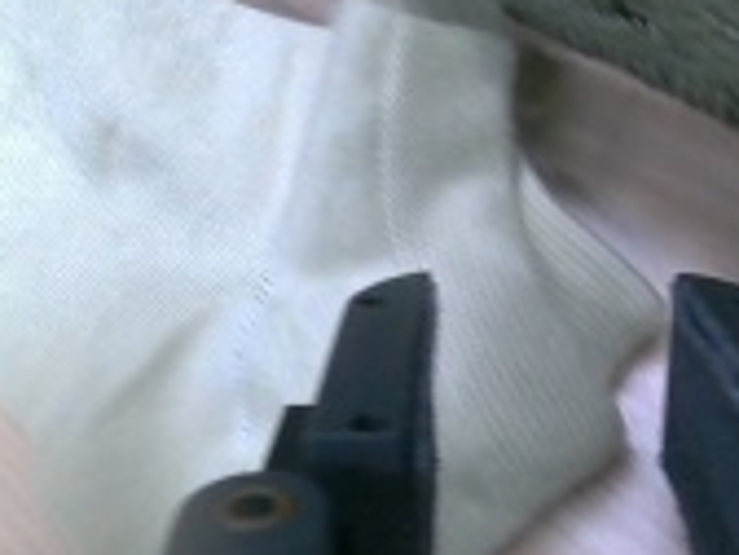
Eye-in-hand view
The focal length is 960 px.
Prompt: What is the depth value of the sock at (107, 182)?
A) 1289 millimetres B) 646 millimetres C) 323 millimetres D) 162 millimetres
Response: D

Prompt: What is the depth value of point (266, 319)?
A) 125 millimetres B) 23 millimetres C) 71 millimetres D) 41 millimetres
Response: A

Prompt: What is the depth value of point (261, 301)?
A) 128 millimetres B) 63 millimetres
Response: A

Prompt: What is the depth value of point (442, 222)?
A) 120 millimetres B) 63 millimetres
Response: A

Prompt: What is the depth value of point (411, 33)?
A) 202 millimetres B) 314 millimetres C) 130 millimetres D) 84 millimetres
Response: C

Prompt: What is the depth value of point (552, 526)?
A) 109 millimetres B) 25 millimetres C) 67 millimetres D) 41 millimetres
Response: A

